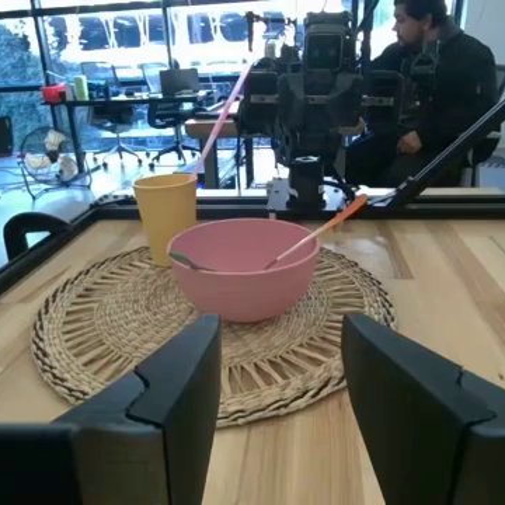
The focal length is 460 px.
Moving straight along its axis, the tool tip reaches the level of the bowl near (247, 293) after 0.269 m.
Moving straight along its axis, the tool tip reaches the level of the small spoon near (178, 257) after 0.327 m.
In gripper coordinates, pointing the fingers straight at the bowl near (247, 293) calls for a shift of 0.007 m left and 0.112 m down.
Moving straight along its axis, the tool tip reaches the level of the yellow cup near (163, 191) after 0.429 m.
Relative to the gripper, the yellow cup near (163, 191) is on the left.
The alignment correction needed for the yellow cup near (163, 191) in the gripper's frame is 0.105 m left and 0.054 m down.
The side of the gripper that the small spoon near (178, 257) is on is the left.
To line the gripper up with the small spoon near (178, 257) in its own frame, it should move 0.075 m left and 0.099 m down.
